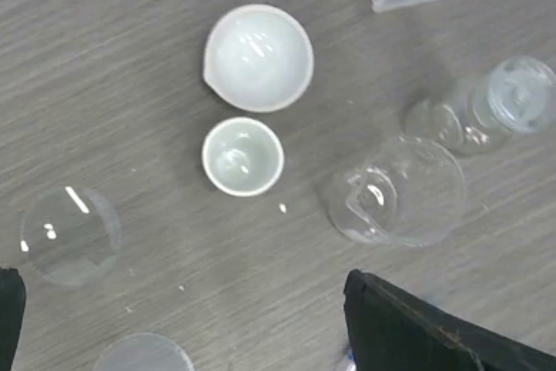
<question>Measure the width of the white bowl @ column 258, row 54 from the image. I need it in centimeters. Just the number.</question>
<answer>6.5</answer>
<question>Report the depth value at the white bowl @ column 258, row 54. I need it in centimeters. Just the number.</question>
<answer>34.0</answer>
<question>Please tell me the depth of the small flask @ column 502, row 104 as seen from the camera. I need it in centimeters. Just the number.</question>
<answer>27.5</answer>
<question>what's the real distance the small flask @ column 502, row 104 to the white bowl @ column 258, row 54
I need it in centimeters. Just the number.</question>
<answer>13.7</answer>
